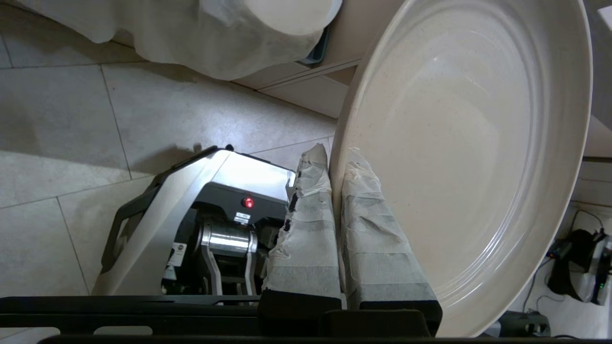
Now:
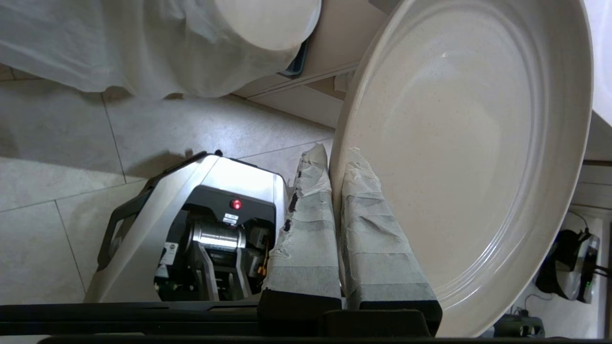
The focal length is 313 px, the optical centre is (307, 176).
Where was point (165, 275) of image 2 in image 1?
[173, 277]
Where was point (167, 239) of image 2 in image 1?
[175, 239]
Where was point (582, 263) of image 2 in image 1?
[597, 264]
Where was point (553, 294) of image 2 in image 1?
[565, 296]
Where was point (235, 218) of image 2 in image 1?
[247, 217]
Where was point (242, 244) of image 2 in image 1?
[253, 245]
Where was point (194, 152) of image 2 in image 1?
[203, 146]
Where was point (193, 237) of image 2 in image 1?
[202, 237]
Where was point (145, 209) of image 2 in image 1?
[152, 206]
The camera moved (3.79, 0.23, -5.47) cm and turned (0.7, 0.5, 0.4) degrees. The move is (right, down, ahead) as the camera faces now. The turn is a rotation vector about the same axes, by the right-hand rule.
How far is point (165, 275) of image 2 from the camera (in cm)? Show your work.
Same point in image 1: (173, 277)
Lens distortion: small
Corrected for the turn = (173, 277) rotated by (-0.7, -0.5, -0.4) degrees = (170, 283)
Disparity in y = 283 - 275 = 8 px, too small to triangulate
Depth by eye ≈ 83.2 cm
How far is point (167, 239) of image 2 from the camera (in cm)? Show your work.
Same point in image 1: (175, 239)
Lens distortion: small
Corrected for the turn = (175, 239) rotated by (-0.7, -0.5, -0.4) degrees = (172, 244)
Disparity in x = 172 - 167 = 5 px, too small to triangulate
Depth by eye ≈ 82.4 cm
